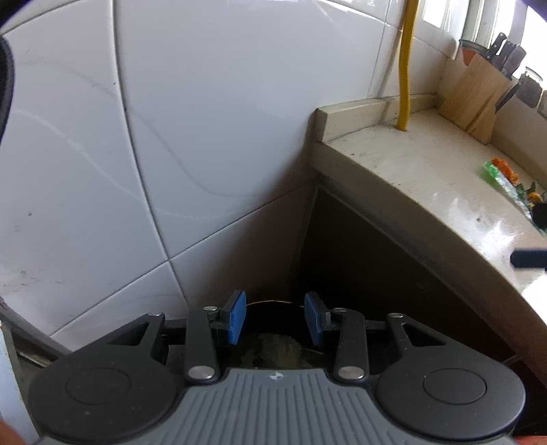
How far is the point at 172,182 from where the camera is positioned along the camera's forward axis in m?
0.20

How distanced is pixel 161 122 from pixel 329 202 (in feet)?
0.84

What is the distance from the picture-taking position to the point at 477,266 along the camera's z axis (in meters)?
0.20

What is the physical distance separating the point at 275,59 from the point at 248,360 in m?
0.46

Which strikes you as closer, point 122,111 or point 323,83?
point 122,111

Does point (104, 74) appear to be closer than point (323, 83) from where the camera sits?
Yes

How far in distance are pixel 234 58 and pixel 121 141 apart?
10.2 centimetres

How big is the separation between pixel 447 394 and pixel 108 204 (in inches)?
8.43

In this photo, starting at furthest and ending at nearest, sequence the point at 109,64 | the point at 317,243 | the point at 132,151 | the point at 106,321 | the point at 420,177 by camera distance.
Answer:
1. the point at 317,243
2. the point at 420,177
3. the point at 106,321
4. the point at 132,151
5. the point at 109,64

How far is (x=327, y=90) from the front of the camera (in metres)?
0.25

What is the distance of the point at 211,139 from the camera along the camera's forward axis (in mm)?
197

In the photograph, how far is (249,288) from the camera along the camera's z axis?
1.393 ft

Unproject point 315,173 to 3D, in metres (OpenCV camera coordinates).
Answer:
(0.056, -0.082, 0.343)

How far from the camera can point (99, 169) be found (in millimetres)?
140

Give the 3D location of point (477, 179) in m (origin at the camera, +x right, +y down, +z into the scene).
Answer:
(0.318, -0.083, 0.298)

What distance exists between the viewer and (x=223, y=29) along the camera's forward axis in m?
0.14

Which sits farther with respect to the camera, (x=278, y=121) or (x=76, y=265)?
(x=278, y=121)

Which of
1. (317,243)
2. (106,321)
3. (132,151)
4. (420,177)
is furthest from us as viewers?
(317,243)

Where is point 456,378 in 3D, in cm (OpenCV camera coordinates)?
(4.9, 3.9, 4.7)

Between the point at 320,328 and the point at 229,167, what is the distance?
18.1cm

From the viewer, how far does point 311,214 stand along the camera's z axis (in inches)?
15.55

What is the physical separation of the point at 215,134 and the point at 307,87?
11.3 centimetres

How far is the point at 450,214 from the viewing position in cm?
22.4
